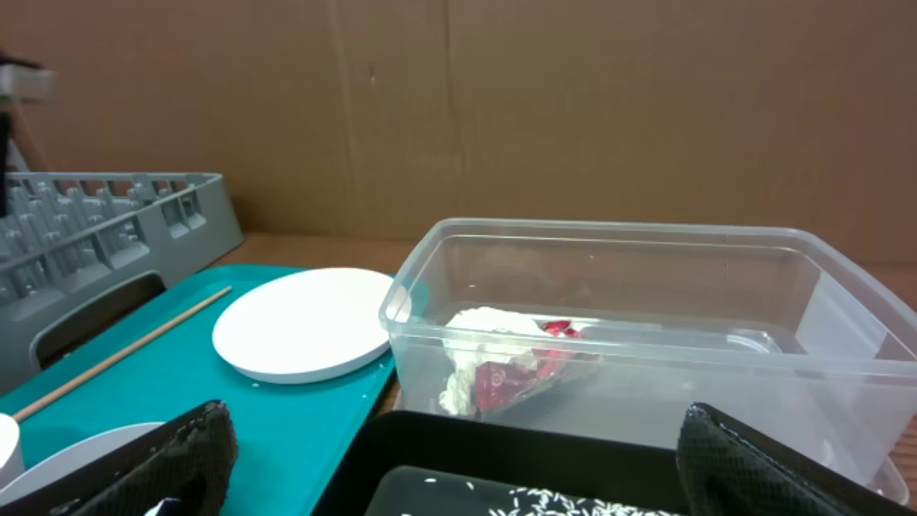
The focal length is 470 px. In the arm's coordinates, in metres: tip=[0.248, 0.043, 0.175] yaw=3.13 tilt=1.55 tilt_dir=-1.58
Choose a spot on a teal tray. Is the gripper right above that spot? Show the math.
Teal tray: at (297, 422)
Spot straight below the gripper: below the picture
Error right in the picture ≈ -0.129 m
Error up in the picture ≈ 0.192 m
Picture right, in the arm's axes = (cos(yaw), sin(yaw)) = (cos(3.13), sin(3.13)) = (-1.000, 0.012)
Picture up, in the arm's axes = (-sin(yaw), cos(yaw)) = (-0.012, -1.000)
Move = error right · picture right + error up · picture up = -0.129 · (-1.000, 0.012) + 0.192 · (-0.012, -1.000) = (0.127, -0.194) m
New position = tip + move = (0.248, 0.043) + (0.127, -0.194) = (0.375, -0.151) m
Distance to move = √(0.127² + (-0.194)²) = 0.232 m
Lined up (within 0.02 m)? 0.232 ≥ 0.02, so no
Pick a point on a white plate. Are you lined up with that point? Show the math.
White plate: at (301, 334)
Spot straight below the gripper: below the picture
Error right in the picture ≈ -0.157 m
Error up in the picture ≈ 0.300 m
Picture right, in the arm's axes = (cos(yaw), sin(yaw)) = (cos(3.13), sin(3.13)) = (-1.000, 0.012)
Picture up, in the arm's axes = (-sin(yaw), cos(yaw)) = (-0.012, -1.000)
Move = error right · picture right + error up · picture up = -0.157 · (-1.000, 0.012) + 0.300 · (-0.012, -1.000) = (0.153, -0.302) m
New position = tip + move = (0.248, 0.043) + (0.153, -0.302) = (0.401, -0.259) m
Distance to move = √(0.153² + (-0.302)²) = 0.339 m
Lined up (within 0.02 m)? 0.339 ≥ 0.02, so no
